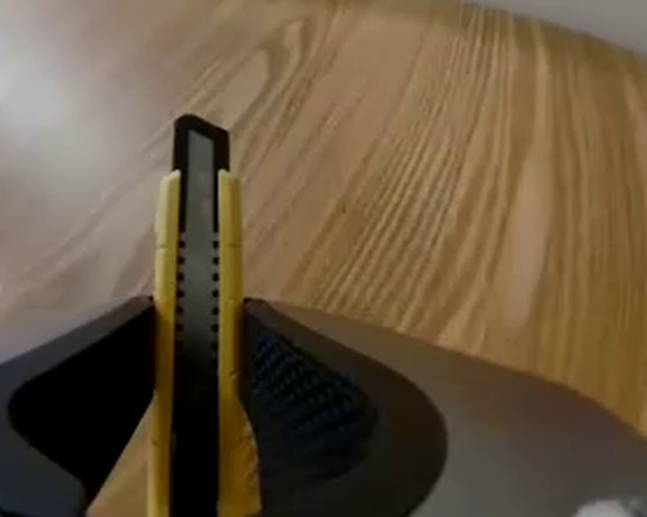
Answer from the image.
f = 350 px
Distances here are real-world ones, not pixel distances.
Prompt: Let me check the distance from point (390,130) to point (360,40).
Response: The real-world distance between point (390,130) and point (360,40) is approximately 8.3cm.

Prompt: What's the depth to point (77,103)?
Response: From where the picture was taken, point (77,103) is about 19.5cm away.

Prompt: Say the depth of point (388,186).
Response: Point (388,186) appears at a camera distance of 17.8cm.

Prompt: Under 50cm from the camera, point (291,26)? (Y/N)
Response: Y

Prompt: Find the depth of point (193,68).
Response: In camera coordinates, point (193,68) has a depth of 20.8cm.

Prompt: Looking at this photo, what's the depth of point (390,130)?
Response: The scene depth at point (390,130) is 18.8cm.

Prompt: So how far away from us is point (12,177) in this picture?
Response: The distance between the lens and point (12,177) is 17.1cm.

